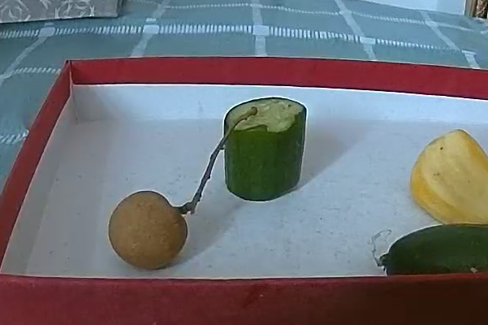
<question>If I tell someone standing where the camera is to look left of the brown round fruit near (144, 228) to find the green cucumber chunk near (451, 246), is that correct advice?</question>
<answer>No.</answer>
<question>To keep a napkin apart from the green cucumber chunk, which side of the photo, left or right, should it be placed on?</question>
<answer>Left.</answer>
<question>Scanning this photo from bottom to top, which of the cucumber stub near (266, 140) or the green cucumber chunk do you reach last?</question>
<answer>The cucumber stub.</answer>
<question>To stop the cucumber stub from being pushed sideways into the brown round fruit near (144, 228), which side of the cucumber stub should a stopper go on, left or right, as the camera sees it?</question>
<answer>Left.</answer>
